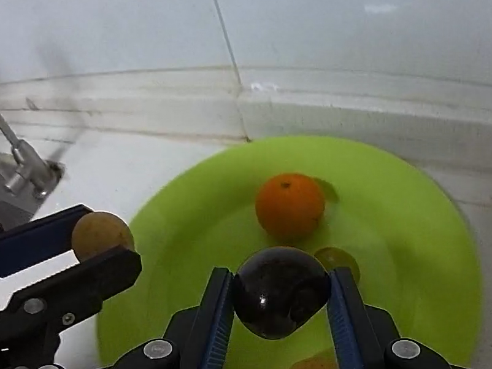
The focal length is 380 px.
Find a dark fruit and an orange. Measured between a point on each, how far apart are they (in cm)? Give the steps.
Dark fruit: pixel (280, 287), depth ≈ 10.8 cm
Orange: pixel (290, 204), depth ≈ 21.3 cm
Difference across the image ≈ 1.8 cm
Depth difference = 21.3 - 10.8 = 10.5 cm
Straight-line distance = √(difference across the image² + depth difference²) = √(1.8² + 10.5²) = 10.7 cm
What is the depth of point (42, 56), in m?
0.346
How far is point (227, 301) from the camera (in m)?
0.109
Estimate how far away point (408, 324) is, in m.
0.174
